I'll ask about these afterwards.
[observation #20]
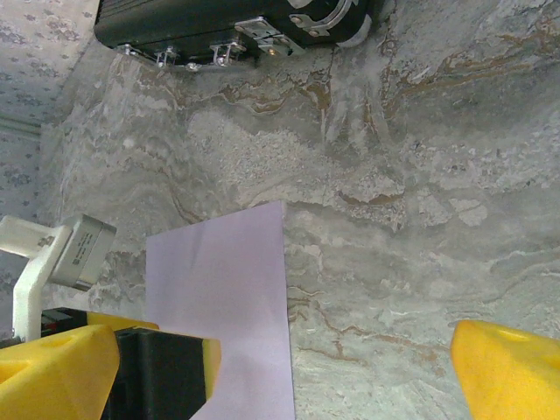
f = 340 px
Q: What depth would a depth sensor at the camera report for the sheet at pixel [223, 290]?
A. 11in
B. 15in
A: A
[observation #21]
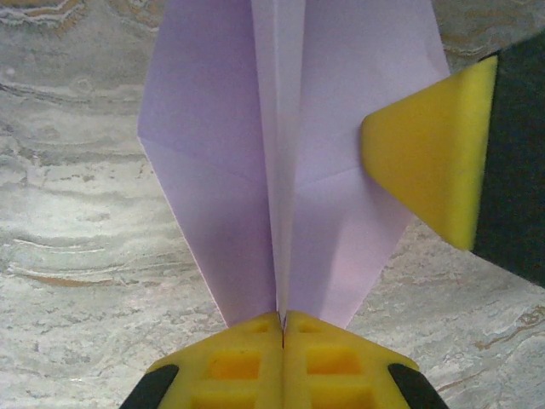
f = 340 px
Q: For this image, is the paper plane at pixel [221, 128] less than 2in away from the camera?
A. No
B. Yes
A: A
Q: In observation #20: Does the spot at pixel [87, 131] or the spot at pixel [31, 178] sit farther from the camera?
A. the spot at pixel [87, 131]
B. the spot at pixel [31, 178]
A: B
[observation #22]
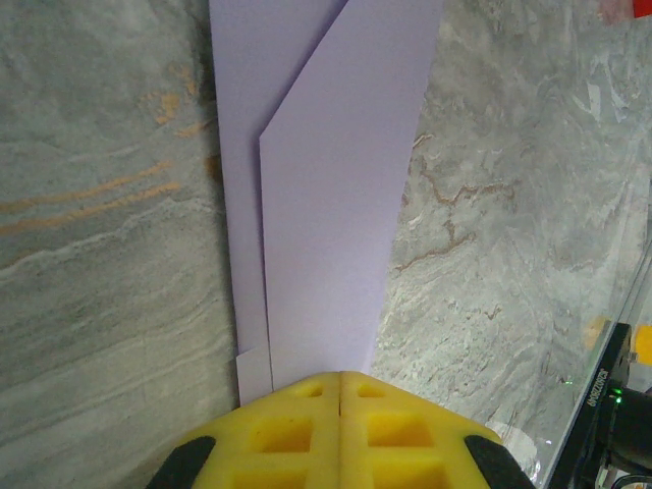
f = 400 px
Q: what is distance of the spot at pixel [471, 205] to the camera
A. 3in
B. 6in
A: B
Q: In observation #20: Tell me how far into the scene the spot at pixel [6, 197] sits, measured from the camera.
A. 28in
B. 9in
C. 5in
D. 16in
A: A
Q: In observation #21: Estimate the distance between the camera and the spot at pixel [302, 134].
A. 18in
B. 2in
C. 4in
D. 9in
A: C
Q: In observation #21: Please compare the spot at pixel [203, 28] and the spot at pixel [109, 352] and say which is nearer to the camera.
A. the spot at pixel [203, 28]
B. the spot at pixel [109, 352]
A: A
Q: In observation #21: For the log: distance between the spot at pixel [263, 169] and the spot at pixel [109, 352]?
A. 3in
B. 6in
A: A
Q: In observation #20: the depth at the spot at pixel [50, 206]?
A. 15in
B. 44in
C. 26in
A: C
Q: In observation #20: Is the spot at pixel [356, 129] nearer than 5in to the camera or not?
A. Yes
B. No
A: B
